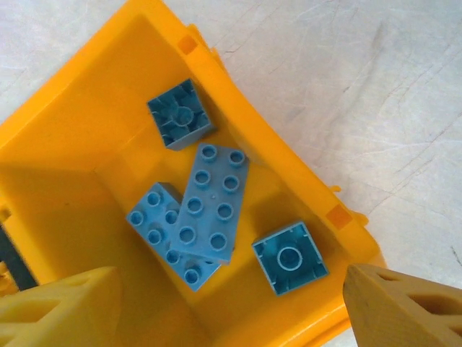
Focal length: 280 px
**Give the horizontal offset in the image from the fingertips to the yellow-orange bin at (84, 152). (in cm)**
9.1 cm left, roughly.

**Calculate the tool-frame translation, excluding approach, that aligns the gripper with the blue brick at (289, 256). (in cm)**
Move 3.3 cm right and 3.8 cm down.

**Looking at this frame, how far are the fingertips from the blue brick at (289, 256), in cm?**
The gap is 7.3 cm.

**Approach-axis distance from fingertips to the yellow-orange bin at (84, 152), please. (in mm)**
Approximately 94 mm.

